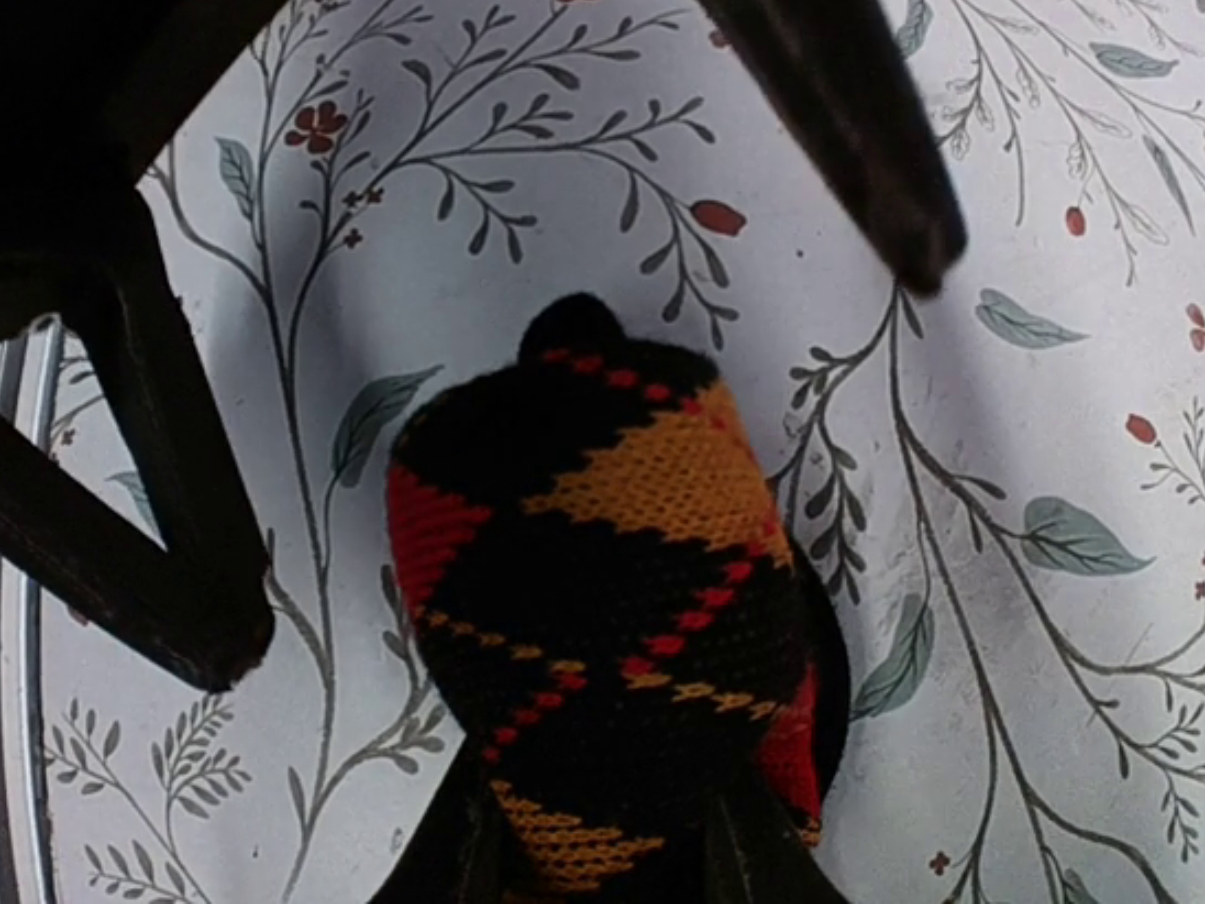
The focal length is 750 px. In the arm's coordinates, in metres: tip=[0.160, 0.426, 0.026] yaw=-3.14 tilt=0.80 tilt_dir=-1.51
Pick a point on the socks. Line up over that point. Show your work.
Socks: pixel (603, 608)
Going straight down, the gripper lands at: (613, 734)
Offset right in the image ~ 0.002 m
Offset up in the image ~ 0.019 m
Image right, in the arm's axes = (cos(yaw), sin(yaw)) = (cos(-3.14), sin(-3.14)) = (-1.000, -0.002)
Image up, in the arm's axes = (-sin(yaw), cos(yaw)) = (0.002, -1.000)
Move = offset right * image right + offset up * image up = 0.002 * (-1.000, -0.002) + 0.019 * (0.002, -1.000) = (-0.002, -0.019) m
Target = tip + move = (0.160, 0.426) + (-0.002, -0.019) = (0.158, 0.407) m
Distance to move = sqrt((-0.002)**2 + (-0.019)**2) = 0.019 m
Lined up already (within 0.02 m)? 0.019 < 0.02, so yes
